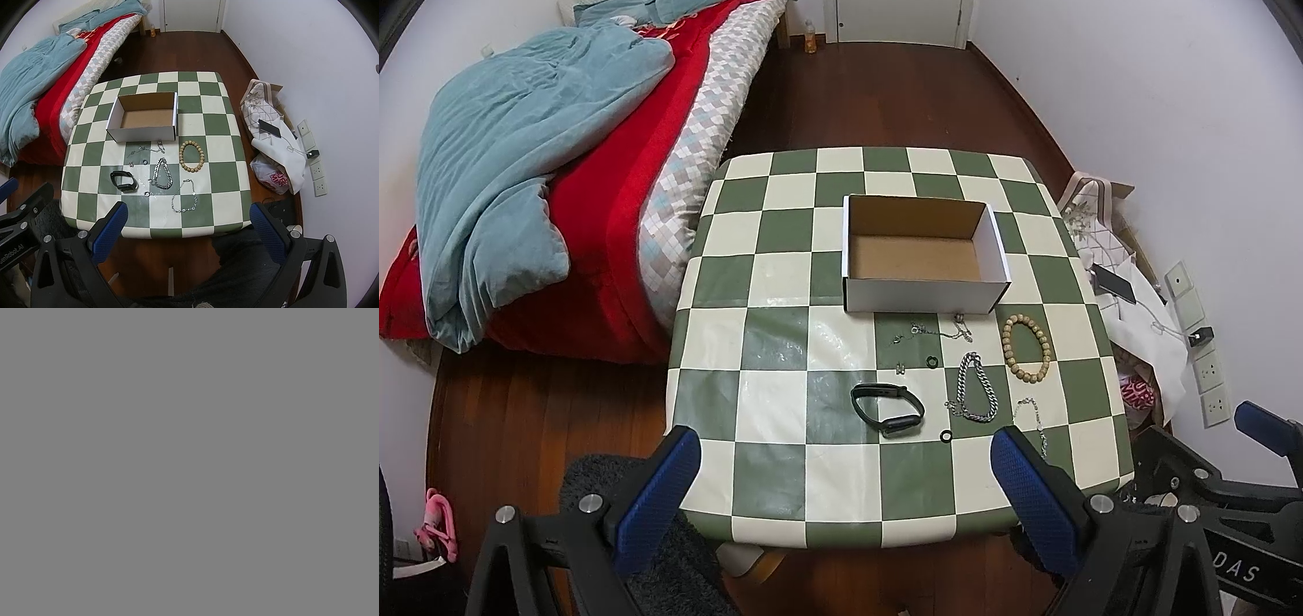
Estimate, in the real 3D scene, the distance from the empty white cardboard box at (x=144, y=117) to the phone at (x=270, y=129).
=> Roughly 66.3 cm
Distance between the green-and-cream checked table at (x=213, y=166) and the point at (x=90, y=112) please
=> Roughly 47.2 cm
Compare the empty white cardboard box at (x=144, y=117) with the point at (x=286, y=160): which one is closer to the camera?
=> The empty white cardboard box at (x=144, y=117)
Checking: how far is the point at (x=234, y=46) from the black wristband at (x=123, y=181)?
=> Roughly 195.5 cm
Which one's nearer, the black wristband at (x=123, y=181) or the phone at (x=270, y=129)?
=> The black wristband
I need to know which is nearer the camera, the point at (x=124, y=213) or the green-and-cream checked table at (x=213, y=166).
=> The point at (x=124, y=213)
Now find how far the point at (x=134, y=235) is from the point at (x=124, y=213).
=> Roughly 26.8 cm
